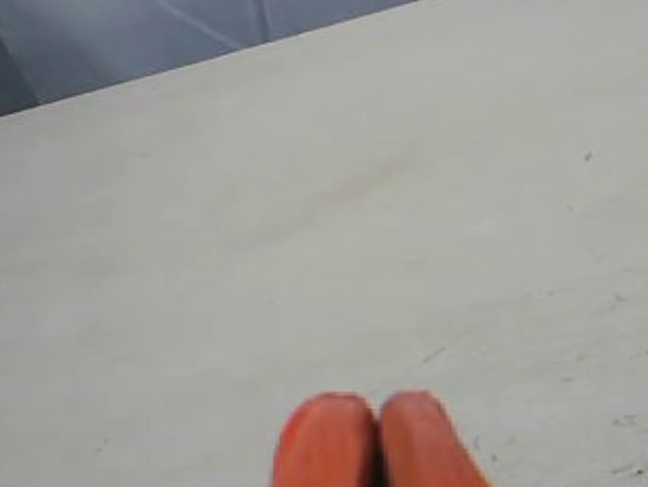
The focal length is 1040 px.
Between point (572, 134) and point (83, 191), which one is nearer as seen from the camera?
point (572, 134)

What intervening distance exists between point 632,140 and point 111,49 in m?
0.437

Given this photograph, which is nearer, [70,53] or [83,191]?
[83,191]

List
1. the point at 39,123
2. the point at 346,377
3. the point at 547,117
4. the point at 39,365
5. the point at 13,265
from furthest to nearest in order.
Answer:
the point at 39,123, the point at 13,265, the point at 547,117, the point at 39,365, the point at 346,377

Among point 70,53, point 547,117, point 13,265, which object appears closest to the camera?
point 547,117

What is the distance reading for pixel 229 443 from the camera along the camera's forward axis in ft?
1.295

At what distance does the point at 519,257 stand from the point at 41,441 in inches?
8.19

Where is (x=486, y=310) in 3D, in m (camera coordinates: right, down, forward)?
(0.064, 0.026, 0.411)

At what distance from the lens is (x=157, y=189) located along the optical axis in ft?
1.877

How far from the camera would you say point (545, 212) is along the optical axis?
45.1 centimetres

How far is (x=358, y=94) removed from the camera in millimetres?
596

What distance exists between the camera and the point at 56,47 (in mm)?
777

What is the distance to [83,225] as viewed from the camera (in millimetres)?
564

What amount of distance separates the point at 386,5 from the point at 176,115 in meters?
0.193

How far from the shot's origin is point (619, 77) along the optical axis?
52.4 cm

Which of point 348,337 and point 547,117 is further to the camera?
point 547,117

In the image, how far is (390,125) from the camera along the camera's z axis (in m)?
0.554

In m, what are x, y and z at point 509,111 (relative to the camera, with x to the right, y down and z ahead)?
(0.095, -0.068, 0.530)

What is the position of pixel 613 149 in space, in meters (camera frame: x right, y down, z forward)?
(0.133, -0.043, 0.474)

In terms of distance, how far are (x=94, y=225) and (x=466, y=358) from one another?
248mm

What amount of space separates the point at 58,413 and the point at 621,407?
0.747ft

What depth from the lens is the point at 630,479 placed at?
0.328 meters

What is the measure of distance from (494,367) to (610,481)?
0.224 ft
